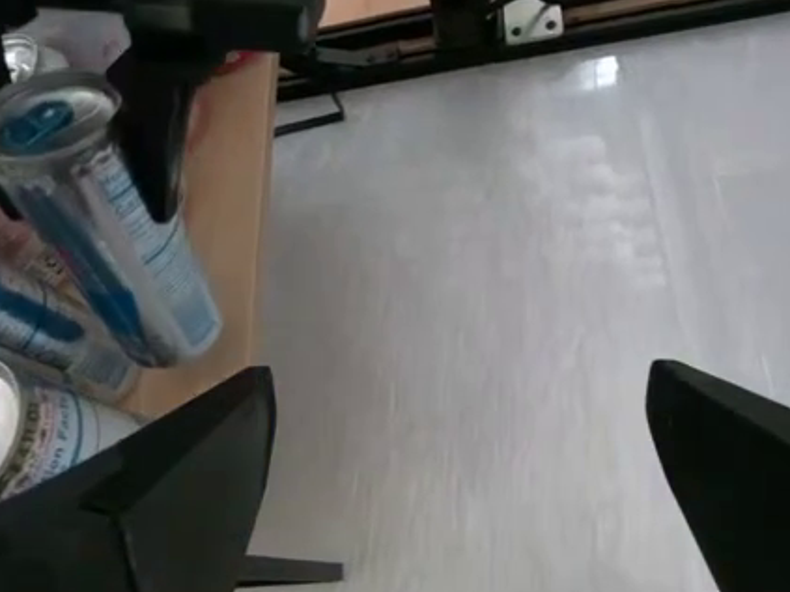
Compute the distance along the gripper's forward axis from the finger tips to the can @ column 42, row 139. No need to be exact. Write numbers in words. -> One hundred ten millimetres.
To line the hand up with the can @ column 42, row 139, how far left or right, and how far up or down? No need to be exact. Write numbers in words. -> Left one hundred thirty-three millimetres / up thirty-six millimetres.
